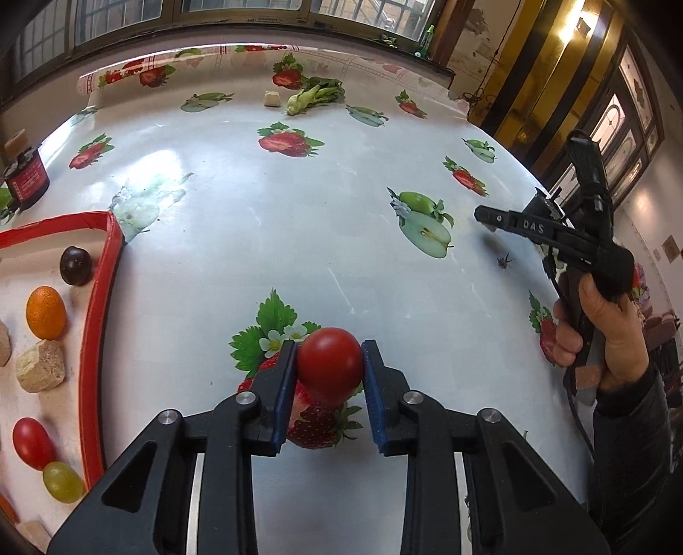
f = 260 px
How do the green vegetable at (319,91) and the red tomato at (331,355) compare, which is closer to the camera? the red tomato
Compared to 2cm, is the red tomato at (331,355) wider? yes
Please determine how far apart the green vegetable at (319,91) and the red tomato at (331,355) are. 40.9cm
